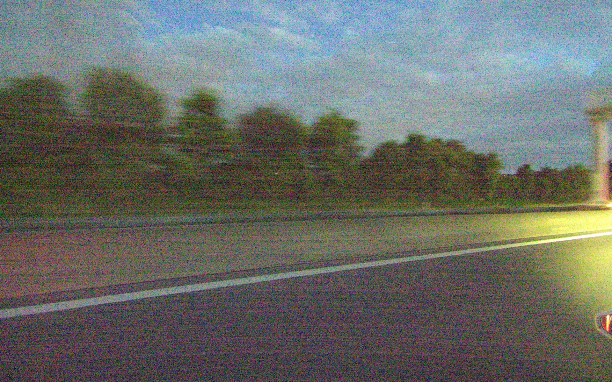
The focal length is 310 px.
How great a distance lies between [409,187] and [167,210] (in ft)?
98.6

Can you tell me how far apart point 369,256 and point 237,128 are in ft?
88.5

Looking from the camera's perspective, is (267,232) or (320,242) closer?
(267,232)

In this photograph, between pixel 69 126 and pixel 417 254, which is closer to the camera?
pixel 417 254

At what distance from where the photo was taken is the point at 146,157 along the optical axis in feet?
86.5

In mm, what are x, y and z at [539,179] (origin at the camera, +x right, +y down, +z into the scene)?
(45981, -2586, 62495)

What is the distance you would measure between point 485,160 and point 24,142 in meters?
56.8

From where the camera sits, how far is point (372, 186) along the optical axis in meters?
39.4

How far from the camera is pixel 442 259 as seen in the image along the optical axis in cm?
683

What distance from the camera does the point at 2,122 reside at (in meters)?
20.9

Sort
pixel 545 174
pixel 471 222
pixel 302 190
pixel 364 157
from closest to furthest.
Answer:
1. pixel 471 222
2. pixel 302 190
3. pixel 364 157
4. pixel 545 174

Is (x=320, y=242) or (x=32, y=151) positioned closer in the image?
(x=320, y=242)

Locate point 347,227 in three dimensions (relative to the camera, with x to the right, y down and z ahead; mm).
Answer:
(885, 738, 7072)

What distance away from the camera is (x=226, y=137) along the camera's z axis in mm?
27658

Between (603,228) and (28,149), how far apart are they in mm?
36849

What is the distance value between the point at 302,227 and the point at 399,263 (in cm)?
211

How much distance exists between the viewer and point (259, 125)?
2972 centimetres

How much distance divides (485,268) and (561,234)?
25.7 feet

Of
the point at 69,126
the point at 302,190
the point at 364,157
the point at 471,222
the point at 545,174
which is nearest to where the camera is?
the point at 471,222

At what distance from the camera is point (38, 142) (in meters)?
22.3

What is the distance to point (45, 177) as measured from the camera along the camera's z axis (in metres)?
23.6

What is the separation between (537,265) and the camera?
6501mm

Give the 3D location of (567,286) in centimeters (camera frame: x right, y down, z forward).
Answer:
(423, 146, 513)
